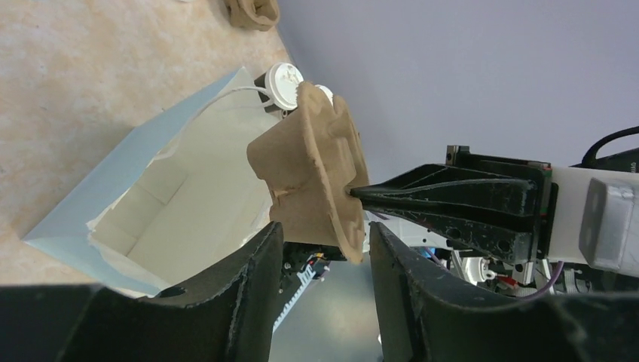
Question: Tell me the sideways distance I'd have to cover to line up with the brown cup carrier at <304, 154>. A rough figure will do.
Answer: 11 millimeters left

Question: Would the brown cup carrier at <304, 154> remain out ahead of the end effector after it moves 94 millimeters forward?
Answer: no

